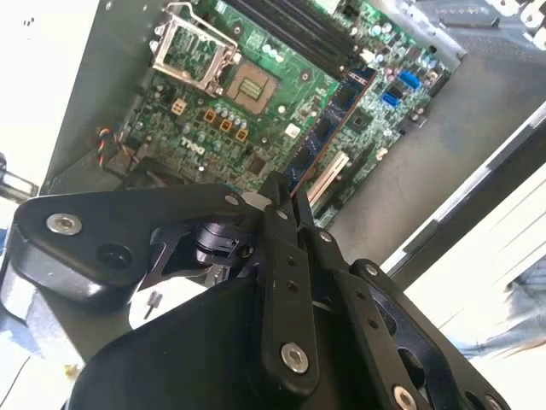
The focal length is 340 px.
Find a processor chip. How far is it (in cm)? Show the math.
Pixel: (252, 87)
Endpoints: (240, 105), (262, 70)
Apparent size = √((262 − 240)² + (105 − 70)²) = 41 px
True size ≈ 4.0 cm
Distance = focal length × true size ÷ apparent size = 340 × 4.0 ÷ 41 = 33.2 cm
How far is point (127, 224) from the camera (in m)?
0.079
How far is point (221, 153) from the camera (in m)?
0.362
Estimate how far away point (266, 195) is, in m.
0.145
